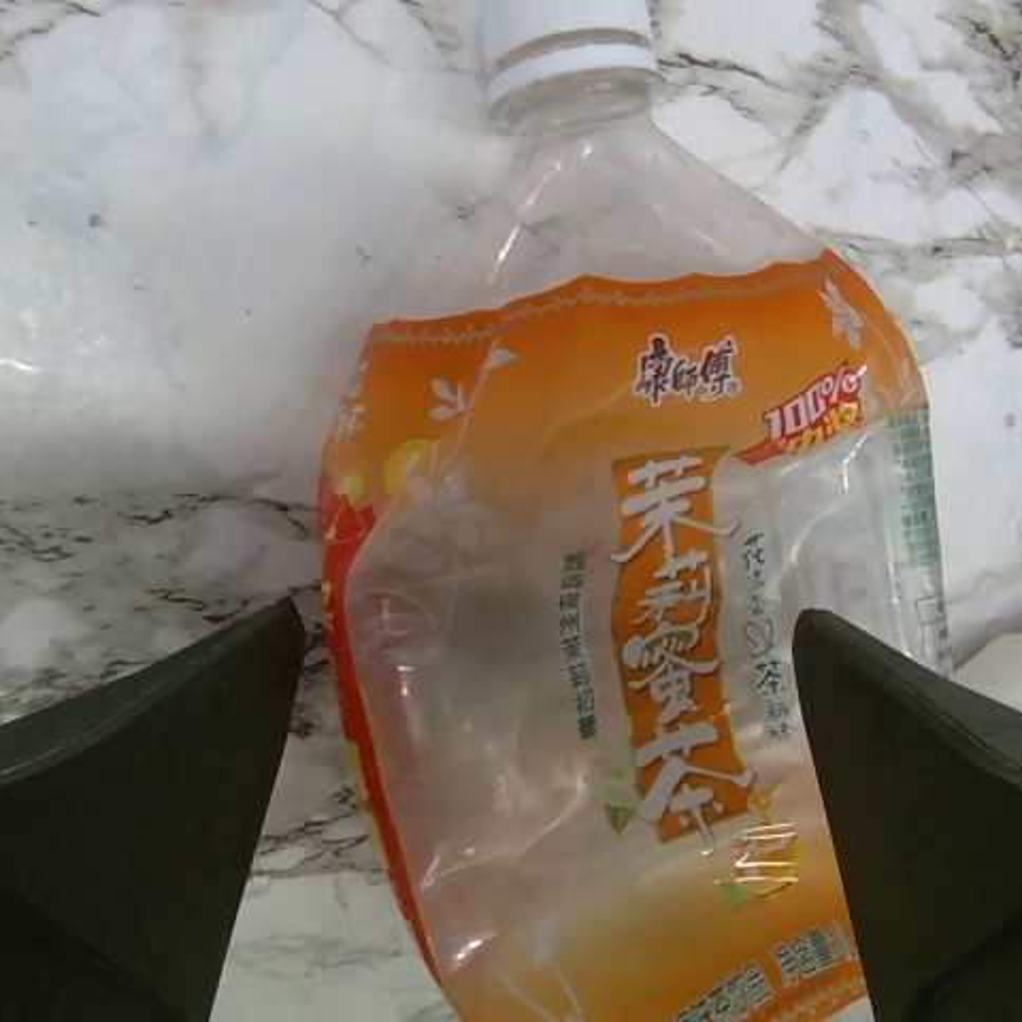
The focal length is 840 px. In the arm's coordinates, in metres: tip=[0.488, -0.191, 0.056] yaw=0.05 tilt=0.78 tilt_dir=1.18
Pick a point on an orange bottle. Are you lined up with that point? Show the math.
Orange bottle: pixel (620, 639)
Spot straight below the gripper: (546, 627)
Error right in the image ≈ 0.008 m
Error up in the image ≈ 0.002 m
Image right, in the arm's axes = (cos(yaw), sin(yaw)) = (cos(0.05), sin(0.05)) = (0.999, 0.050)
Image up, in the arm's axes = (-sin(yaw), cos(yaw)) = (-0.050, 0.999)
Move = error right × image right + error up × image up = 0.008 × (0.999, 0.050) + 0.002 × (-0.050, 0.999) = (0.008, 0.002) m
Goal = tip + move = (0.488, -0.191) + (0.008, 0.002) = (0.496, -0.189) m
Distance to move = √(0.008² + 0.002²) = 0.008 m
Lined up (within 0.02 m)? 0.008 < 0.02, so yes
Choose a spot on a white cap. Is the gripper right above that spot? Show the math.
White cap: pixel (567, 33)
Spot straight below the gripper: (546, 627)
Error right in the image ≈ 0.011 m
Error up in the image ≈ 0.105 m
Image right, in the arm's axes = (cos(yaw), sin(yaw)) = (cos(0.05), sin(0.05)) = (0.999, 0.050)
Image up, in the arm's axes = (-sin(yaw), cos(yaw)) = (-0.050, 0.999)
Move = error right × image right + error up × image up = 0.011 × (0.999, 0.050) + 0.105 × (-0.050, 0.999) = (0.006, 0.105) m
Goal = tip + move = (0.488, -0.191) + (0.006, 0.105) = (0.494, -0.086) m
Distance to move = √(0.006² + 0.105²) = 0.105 m
Lined up (within 0.02 m)? 0.105 ≥ 0.02, so no
